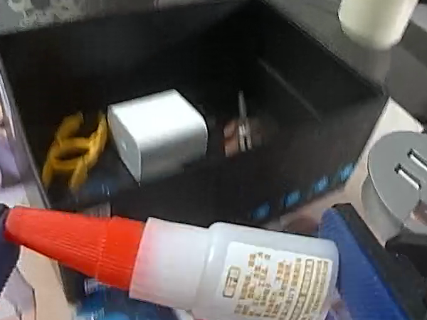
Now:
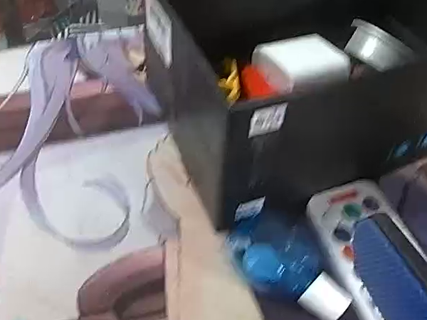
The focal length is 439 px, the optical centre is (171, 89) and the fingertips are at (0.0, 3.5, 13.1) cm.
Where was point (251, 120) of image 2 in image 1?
[76, 210]
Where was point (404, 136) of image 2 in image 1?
[263, 199]
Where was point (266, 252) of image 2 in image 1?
out of view
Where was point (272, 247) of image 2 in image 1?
[124, 318]
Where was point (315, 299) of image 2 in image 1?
out of view
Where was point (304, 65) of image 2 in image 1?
[152, 133]
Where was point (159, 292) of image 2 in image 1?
out of view
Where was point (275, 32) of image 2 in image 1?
[134, 86]
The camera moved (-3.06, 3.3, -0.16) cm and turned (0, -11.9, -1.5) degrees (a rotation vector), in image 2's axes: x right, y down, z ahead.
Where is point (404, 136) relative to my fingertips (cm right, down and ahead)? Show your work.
Same point in image 1: (263, 199)
Lens distortion: noticeable, but triangulation still works here
With the camera's turn undone = (263, 199) rotated by (0, 11.9, 1.5) degrees = (361, 210)
Disparity in y = 210 - 136 = 74 px
Pixels from centre = 210 - 89 = 121 px
Depth = (focal length · move down - pixels from centre · move ahead) / disparity = (439 · 3.3 - 121 · (-0.16)) / 74 = (1448.7 - (-19.36)) / 74 = 1468.06 / 74 = 19.8 cm
Right of the camera ≈ 11.7 cm
Down from the camera ≈ 2.3 cm
From the fingertips = (right, down, depth) - fingertips = (11.7, 2.3, 19.8) - (0.0, 3.5, 13.1) = (11.7, -1.2, 6.7) cm
Between the fingers? no
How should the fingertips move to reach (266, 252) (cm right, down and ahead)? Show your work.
Same point in image 1: out of view, so can't triangulate
Estimated depth ≈ 16.3 cm
Right of the camera ≈ 3.8 cm
Down from the camera ≈ 6.5 cm
From the fingertips = (right, down, depth) - fingertips = (3.8, 6.5, 16.3) - (0.0, 3.5, 13.1) = (3.8, 3.0, 3.2) cm
Between the fingers? no
